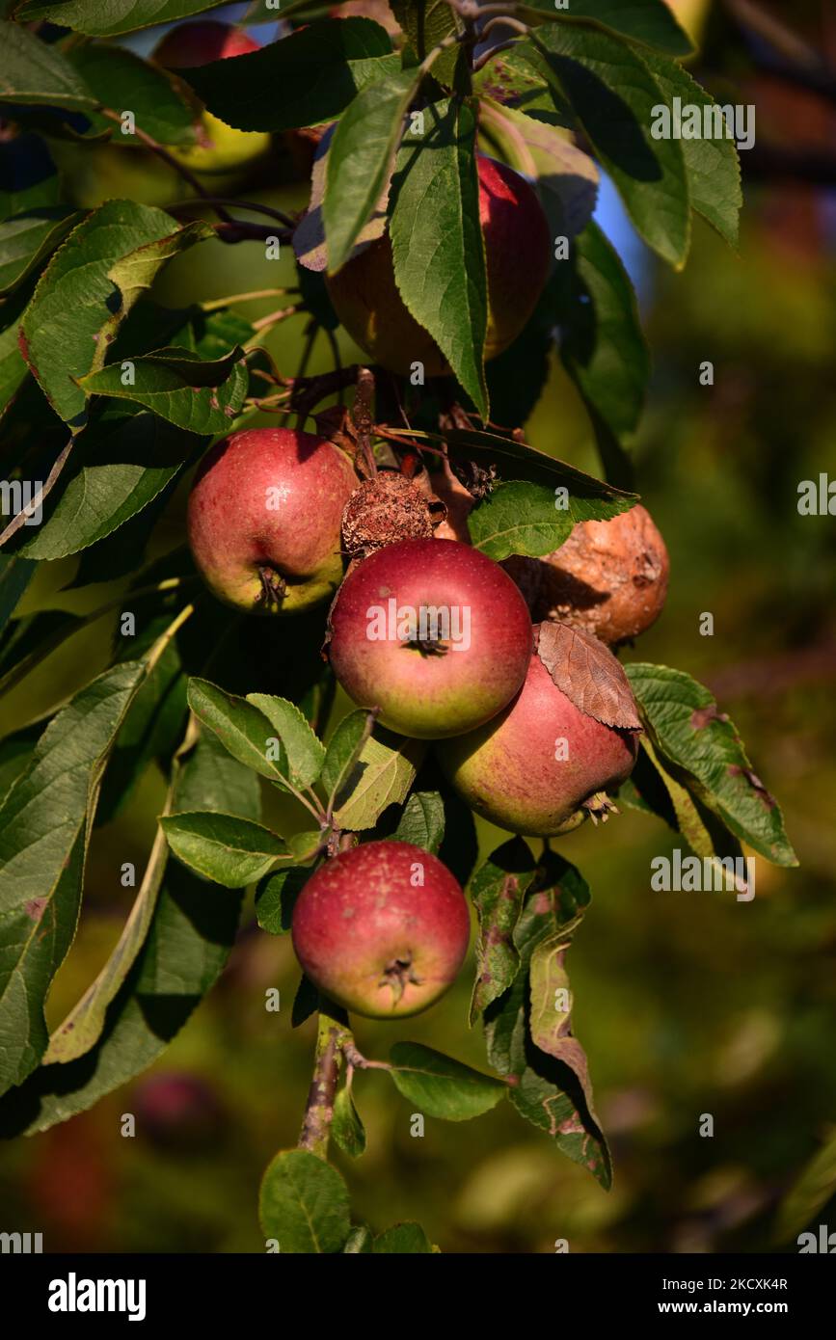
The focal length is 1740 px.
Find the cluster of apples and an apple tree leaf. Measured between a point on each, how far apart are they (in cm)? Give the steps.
Cluster of apples: at (425, 626), depth: about 43.6 cm
Apple tree leaf: at (443, 240), depth: about 45.3 cm
Offset across the image: about 10.1 cm
Depth offset = 45.3 - 43.6 = 1.7 cm
Straight-line distance = sqrt(offset across the image^2 + depth offset^2) = sqrt(10.1^2 + 1.7^2) = 10.2 cm
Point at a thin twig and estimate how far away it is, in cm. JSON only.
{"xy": [169, 161], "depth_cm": 56.0}
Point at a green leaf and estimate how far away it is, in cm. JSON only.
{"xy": [515, 1038], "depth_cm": 50.5}
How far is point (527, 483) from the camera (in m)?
0.469
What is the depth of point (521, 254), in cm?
49.9
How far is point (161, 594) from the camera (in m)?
0.561
